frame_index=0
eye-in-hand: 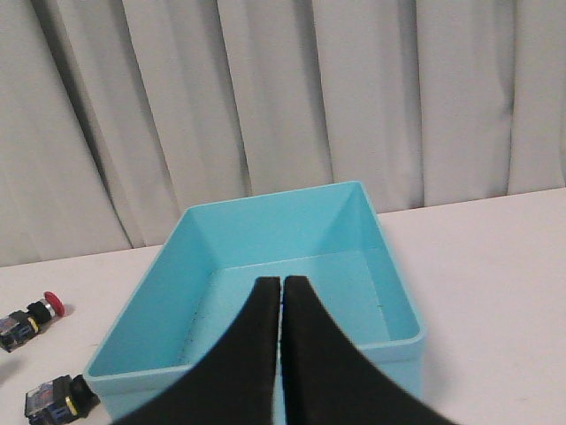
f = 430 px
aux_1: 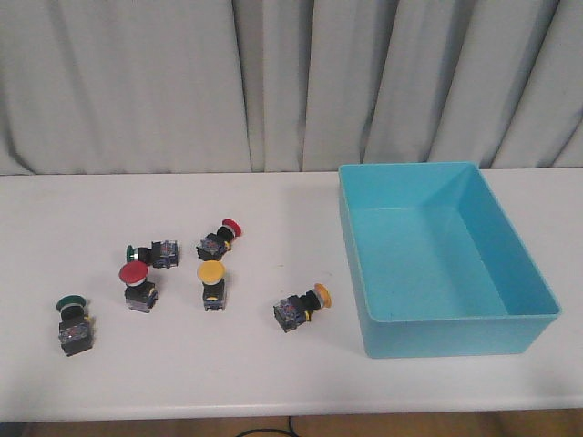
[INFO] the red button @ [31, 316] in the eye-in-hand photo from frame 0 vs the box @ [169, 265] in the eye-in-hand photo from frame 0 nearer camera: the box
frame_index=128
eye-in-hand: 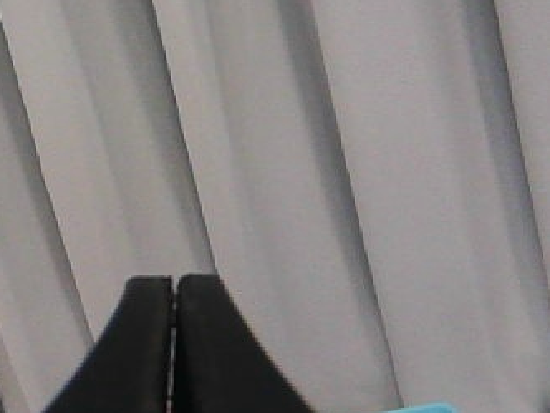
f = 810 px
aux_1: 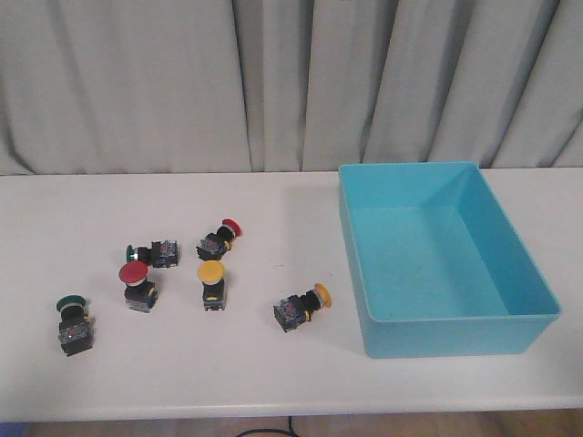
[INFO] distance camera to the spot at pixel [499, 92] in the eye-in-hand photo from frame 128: 0.670m
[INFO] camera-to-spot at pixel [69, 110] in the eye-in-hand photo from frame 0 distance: 0.654m
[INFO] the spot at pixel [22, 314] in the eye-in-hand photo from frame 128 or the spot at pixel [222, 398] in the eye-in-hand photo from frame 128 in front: the spot at pixel [222, 398] in the eye-in-hand photo from frame 128
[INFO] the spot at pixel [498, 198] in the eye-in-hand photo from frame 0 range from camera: 0.686m
